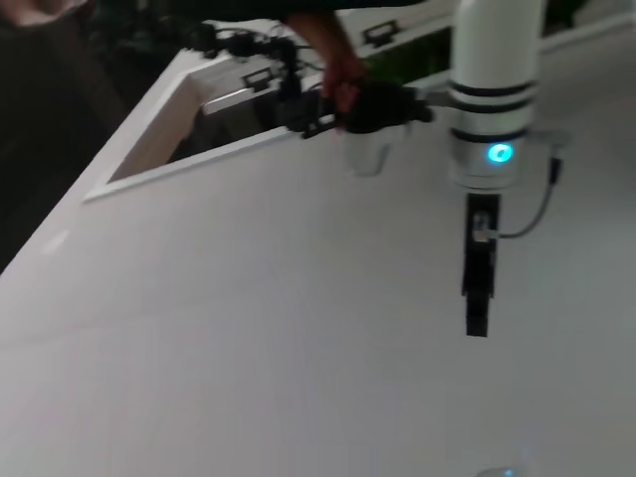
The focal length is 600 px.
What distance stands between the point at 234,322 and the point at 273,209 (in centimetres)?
29.2

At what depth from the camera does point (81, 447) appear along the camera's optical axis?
78.2 cm

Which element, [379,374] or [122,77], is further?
[122,77]

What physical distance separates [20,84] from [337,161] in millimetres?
2665

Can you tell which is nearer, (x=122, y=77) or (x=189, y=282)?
(x=189, y=282)

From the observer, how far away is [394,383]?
0.692 meters

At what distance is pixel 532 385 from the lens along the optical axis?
631mm

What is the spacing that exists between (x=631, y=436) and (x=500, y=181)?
261mm

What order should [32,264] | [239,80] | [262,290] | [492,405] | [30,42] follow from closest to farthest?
[492,405] < [262,290] < [32,264] < [239,80] < [30,42]

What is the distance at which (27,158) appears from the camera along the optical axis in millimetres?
3294

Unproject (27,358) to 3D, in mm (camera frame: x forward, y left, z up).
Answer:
(1001, 465, -192)

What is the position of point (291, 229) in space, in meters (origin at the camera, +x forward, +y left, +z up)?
(1.031, 0.034, 0.021)

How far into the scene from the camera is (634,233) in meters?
0.752

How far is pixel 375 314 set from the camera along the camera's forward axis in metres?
0.791

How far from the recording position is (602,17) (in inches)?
50.56

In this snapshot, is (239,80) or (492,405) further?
(239,80)

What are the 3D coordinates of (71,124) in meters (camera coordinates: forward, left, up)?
(3.497, 1.375, 0.668)

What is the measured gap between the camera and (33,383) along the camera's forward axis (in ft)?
3.082

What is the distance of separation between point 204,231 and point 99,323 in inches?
9.79

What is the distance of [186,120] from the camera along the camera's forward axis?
1.901 m

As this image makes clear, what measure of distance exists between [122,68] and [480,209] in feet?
11.556

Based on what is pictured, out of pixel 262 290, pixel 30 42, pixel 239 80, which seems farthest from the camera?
pixel 30 42

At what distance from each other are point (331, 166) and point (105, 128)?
9.419 feet
